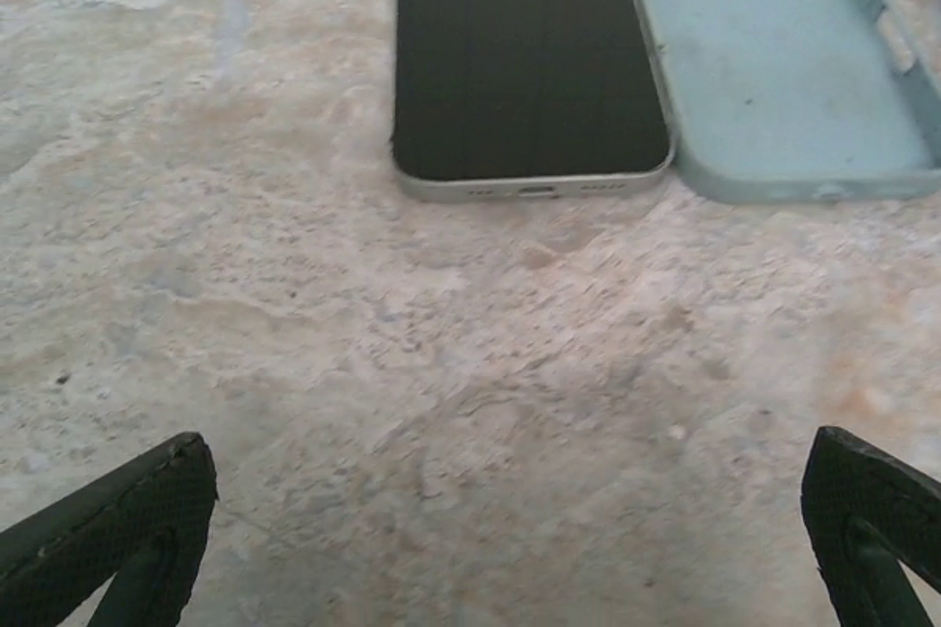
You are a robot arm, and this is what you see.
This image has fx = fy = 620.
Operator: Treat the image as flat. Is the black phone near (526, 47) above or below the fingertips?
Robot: above
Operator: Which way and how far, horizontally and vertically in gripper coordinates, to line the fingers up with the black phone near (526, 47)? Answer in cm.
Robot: right: 0.5 cm, then up: 4.6 cm
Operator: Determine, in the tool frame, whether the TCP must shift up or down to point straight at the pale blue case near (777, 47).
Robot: up
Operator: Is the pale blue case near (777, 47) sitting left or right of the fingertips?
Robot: right
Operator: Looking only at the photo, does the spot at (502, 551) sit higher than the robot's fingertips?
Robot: no
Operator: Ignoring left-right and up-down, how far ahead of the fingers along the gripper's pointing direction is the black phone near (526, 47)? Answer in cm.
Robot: 10.7 cm
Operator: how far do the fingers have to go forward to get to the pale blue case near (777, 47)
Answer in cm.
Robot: 12.2 cm
